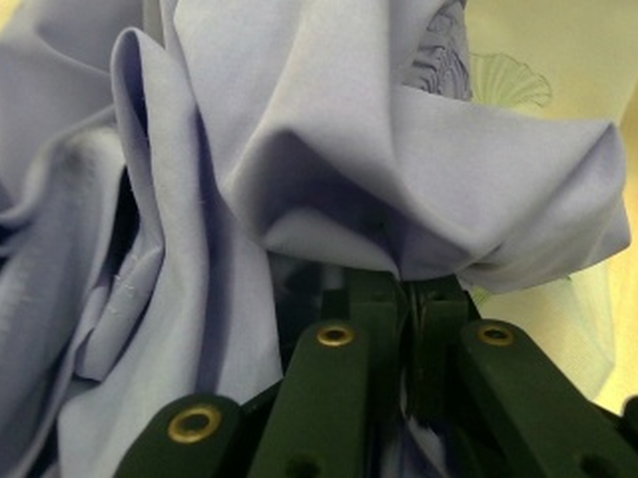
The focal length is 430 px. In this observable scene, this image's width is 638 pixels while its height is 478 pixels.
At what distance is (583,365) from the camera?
0.463ft

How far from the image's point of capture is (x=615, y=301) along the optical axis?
156 mm

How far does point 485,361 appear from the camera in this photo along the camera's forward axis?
0.207 feet

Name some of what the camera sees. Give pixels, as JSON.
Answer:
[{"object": "purple cloth", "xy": [325, 128]}]

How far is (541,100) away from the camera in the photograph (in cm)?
20.4

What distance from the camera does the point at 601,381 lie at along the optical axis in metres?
0.139

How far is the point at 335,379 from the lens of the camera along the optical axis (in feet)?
0.201

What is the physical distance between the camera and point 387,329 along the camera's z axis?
0.251ft

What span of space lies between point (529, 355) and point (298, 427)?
3.6 cm

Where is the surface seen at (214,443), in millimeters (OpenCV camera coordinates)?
(-13, 25, 54)

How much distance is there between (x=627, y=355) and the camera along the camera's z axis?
145 millimetres

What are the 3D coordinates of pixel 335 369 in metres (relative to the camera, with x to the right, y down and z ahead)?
(0.003, 0.019, 0.063)

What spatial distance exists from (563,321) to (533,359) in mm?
103
